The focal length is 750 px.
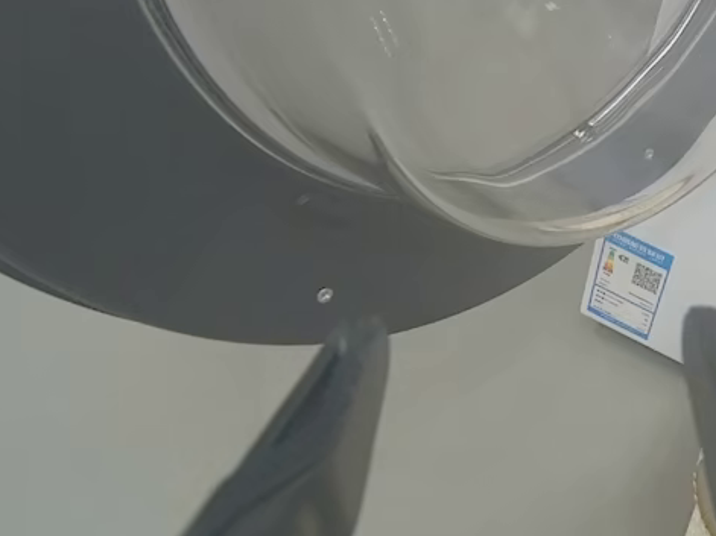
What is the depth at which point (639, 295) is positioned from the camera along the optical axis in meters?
0.620

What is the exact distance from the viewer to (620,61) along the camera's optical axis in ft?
1.078

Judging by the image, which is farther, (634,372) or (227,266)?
(634,372)

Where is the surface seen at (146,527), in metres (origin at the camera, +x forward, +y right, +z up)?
(0.576, -0.140, -0.179)

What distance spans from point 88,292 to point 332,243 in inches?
3.62

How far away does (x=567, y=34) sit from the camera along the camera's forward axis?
0.985ft

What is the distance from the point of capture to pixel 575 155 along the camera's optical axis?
13.02 inches

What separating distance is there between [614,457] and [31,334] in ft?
1.659

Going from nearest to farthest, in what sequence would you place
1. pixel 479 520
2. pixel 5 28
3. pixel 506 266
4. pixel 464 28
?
1. pixel 5 28
2. pixel 464 28
3. pixel 506 266
4. pixel 479 520

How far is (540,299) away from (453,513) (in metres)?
0.240

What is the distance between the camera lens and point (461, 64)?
0.281 meters

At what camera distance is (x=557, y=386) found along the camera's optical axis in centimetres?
64.8

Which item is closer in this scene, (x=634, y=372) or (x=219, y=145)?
(x=219, y=145)

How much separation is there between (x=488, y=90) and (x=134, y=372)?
47.7 cm

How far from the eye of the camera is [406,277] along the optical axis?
0.363 metres

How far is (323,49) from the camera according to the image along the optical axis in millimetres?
245

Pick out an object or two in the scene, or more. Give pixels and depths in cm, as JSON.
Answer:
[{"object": "blue label sticker", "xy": [630, 283], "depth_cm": 62.0}]

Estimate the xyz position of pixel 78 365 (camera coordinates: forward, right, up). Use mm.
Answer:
(693, -224, -79)
